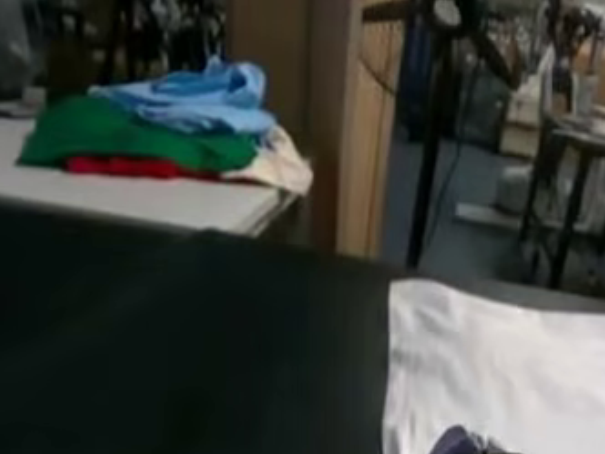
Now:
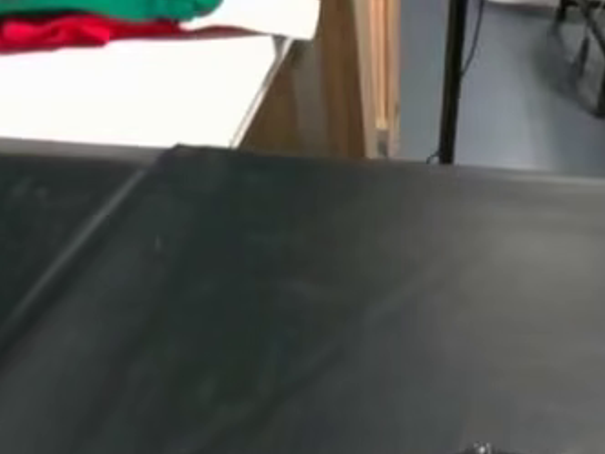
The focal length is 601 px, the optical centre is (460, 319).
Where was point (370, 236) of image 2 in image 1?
[316, 281]
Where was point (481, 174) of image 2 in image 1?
[392, 265]
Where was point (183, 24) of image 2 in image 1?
[221, 174]
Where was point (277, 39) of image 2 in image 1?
[281, 192]
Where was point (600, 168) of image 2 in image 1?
hidden
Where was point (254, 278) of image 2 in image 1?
[243, 288]
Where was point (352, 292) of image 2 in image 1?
[299, 301]
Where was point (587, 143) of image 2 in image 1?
hidden
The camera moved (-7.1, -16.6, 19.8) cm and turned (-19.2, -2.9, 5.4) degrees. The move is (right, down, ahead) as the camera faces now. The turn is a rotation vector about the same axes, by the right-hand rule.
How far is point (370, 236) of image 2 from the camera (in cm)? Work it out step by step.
Match in image 1: (316, 281)
Lens distortion: small
Without the rotation = (316, 281) rotated by (19.2, 2.9, -5.4) degrees = (325, 82)
Parallax in y = 82 - 236 = -154 px
Pixels from centre = 82 - 319 = -237 px
Depth = (focal length * move down - pixels from centre * move ahead) / parallax = (601 * (-16.6) - (-237) * 19.8) / (-154) = (-9976.6 - (-4692.6)) / (-154) = -5284 / (-154) = 34.3 cm
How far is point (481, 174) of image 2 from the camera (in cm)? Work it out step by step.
Match in image 1: (392, 265)
Lens distortion: small
Without the rotation = (392, 265) rotated by (19.2, 2.9, -5.4) degrees = (403, 54)
Parallax in y = 54 - 174 = -120 px
Pixels from centre = 54 - 319 = -265 px
Depth = (focal length * move down - pixels from centre * move ahead) / parallax = (601 * (-16.6) - (-265) * 19.8) / (-120) = (-9976.6 - (-5247)) / (-120) = -4729.6 / (-120) = 39.4 cm
